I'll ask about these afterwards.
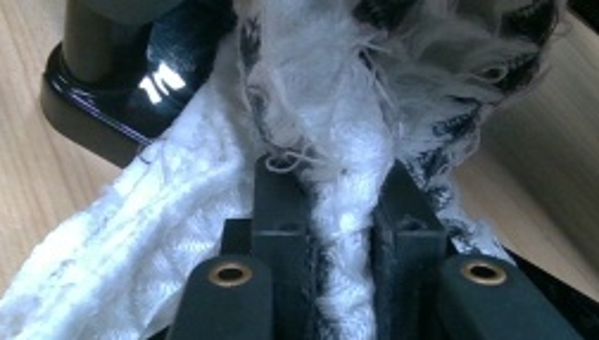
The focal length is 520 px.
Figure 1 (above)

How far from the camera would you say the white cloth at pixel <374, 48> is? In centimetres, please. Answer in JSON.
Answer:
{"result_cm": 8.5}
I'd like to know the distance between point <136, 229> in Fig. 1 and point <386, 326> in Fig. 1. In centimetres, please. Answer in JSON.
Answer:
{"result_cm": 4.4}
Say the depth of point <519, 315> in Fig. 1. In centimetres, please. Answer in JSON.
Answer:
{"result_cm": 6.2}
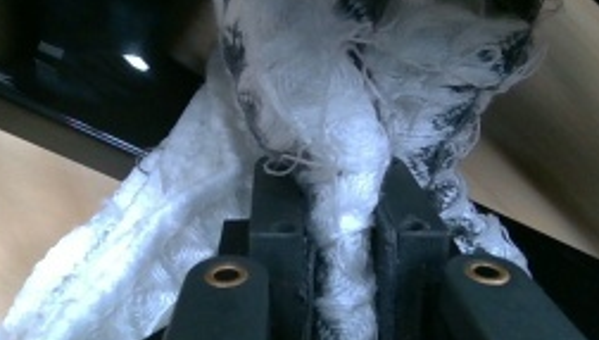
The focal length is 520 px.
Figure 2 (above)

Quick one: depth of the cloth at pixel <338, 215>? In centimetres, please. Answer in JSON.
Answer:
{"result_cm": 8.1}
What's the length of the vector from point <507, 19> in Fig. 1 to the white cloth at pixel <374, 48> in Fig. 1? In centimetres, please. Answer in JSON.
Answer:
{"result_cm": 2.4}
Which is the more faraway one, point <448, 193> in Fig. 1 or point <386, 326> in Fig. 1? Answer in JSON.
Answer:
{"result": "point <448, 193> in Fig. 1"}
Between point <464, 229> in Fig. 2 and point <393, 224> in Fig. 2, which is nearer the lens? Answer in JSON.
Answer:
{"result": "point <393, 224> in Fig. 2"}
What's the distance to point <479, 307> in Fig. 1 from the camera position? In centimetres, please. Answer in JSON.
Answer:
{"result_cm": 6.3}
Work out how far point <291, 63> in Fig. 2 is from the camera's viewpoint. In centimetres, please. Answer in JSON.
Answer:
{"result_cm": 8.3}
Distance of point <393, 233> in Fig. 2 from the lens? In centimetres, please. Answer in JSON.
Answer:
{"result_cm": 7.5}
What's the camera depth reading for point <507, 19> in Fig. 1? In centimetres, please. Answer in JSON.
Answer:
{"result_cm": 8.8}
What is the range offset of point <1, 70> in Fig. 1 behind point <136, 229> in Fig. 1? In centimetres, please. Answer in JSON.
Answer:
{"result_cm": 3.3}
